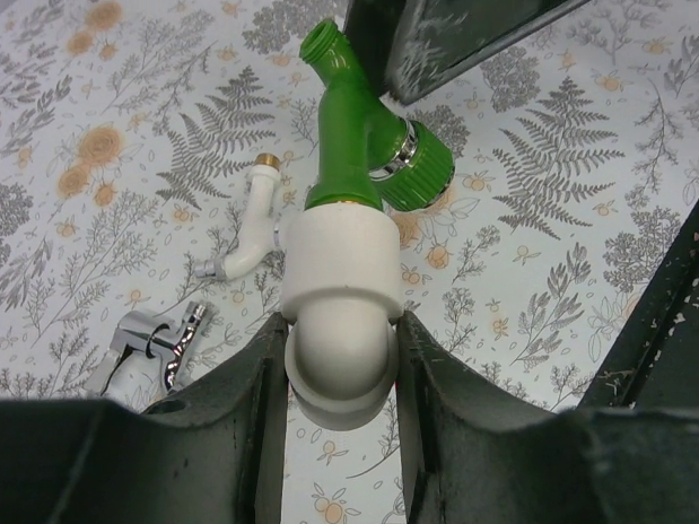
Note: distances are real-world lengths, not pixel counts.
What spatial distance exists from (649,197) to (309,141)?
0.28 meters

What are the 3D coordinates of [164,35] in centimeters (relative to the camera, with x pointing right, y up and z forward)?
(-19.5, 23.8, 46.5)

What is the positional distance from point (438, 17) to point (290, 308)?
10.4 cm

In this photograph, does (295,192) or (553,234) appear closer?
(553,234)

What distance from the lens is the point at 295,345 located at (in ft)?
0.41

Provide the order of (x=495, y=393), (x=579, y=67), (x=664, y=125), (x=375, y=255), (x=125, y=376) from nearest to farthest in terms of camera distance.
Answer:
(x=495, y=393) → (x=375, y=255) → (x=125, y=376) → (x=664, y=125) → (x=579, y=67)

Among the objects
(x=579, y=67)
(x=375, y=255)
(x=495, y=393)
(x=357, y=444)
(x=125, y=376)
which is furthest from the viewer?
(x=579, y=67)

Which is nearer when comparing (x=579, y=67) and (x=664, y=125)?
(x=664, y=125)

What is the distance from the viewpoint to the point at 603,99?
0.38 metres

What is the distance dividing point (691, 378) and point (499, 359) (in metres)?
0.13

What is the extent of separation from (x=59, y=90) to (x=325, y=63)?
1.355 feet

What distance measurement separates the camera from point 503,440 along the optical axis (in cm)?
4.5

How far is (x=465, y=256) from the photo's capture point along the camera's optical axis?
34.8 cm

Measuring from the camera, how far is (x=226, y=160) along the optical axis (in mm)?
403

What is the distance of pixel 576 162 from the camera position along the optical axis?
36.5cm

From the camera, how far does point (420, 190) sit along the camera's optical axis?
19.8 cm

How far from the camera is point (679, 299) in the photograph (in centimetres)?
31.9

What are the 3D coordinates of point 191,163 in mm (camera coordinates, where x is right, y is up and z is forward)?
(-145, 91, 406)

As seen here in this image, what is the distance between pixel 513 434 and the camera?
0.143 feet

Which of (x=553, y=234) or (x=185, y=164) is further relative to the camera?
(x=185, y=164)

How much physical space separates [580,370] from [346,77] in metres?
0.26

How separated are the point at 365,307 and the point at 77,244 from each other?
1.199ft

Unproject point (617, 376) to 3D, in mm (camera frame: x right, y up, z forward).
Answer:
(189, -81, 308)
